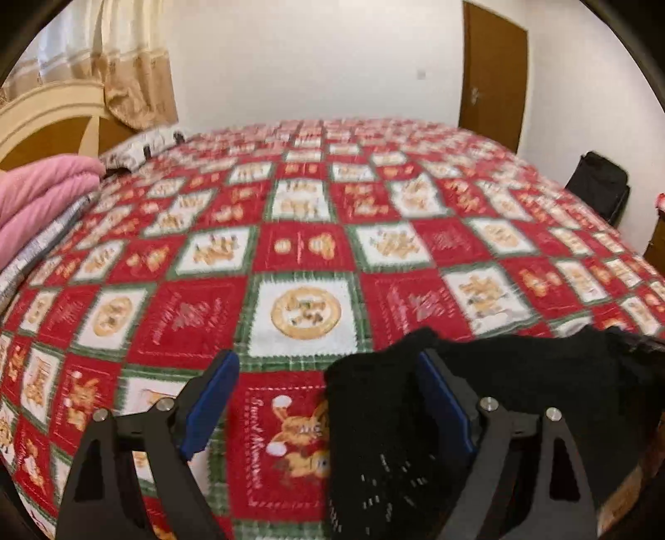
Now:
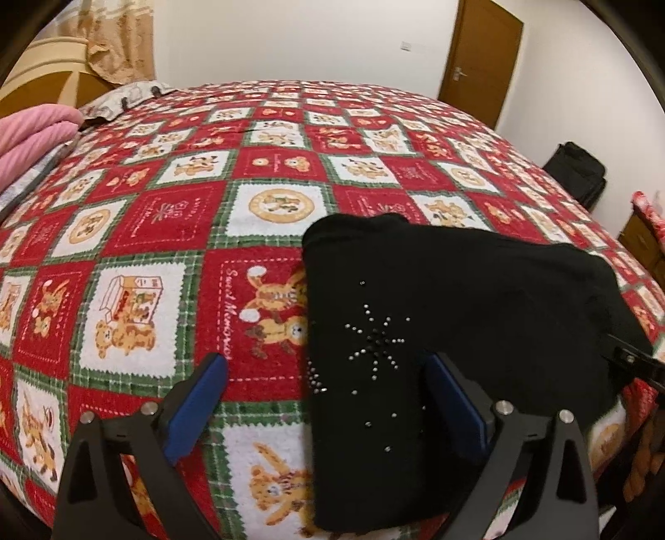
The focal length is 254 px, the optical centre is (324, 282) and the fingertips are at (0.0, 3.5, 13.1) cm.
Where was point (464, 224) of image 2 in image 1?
[499, 308]
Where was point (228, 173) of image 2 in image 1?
[249, 265]
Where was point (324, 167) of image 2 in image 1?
[351, 247]
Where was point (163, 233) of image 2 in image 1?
[185, 346]
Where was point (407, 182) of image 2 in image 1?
[439, 255]
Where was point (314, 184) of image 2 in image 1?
[340, 276]
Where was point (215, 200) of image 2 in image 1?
[235, 304]
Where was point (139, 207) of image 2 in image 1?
[160, 305]
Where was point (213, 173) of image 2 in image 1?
[233, 264]
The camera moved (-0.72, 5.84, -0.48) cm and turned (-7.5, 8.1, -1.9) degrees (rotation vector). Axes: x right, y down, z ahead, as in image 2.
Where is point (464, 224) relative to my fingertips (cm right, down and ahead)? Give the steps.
Match in image 1: (499, 308)
Lens distortion: too large to triangulate
Estimated depth ≈ 22.0 cm
Right of the camera ≈ 13.8 cm
Down from the camera ≈ -5.8 cm
Offset = (right, down, depth) - fingertips = (13.8, -5.8, 22.0) - (0.0, 3.5, 13.1) = (13.8, -9.3, 8.9) cm
Is that point where the fingertips would close? no
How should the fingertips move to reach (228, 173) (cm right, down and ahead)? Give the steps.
Match in image 1: (249, 265)
Lens distortion: too large to triangulate
Estimated depth ≈ 22.3 cm
Right of the camera ≈ -9.5 cm
Down from the camera ≈ -10.8 cm
Offset = (right, down, depth) - fingertips = (-9.5, -10.8, 22.3) - (0.0, 3.5, 13.1) = (-9.5, -14.3, 9.2) cm
Is that point where the fingertips would close? no
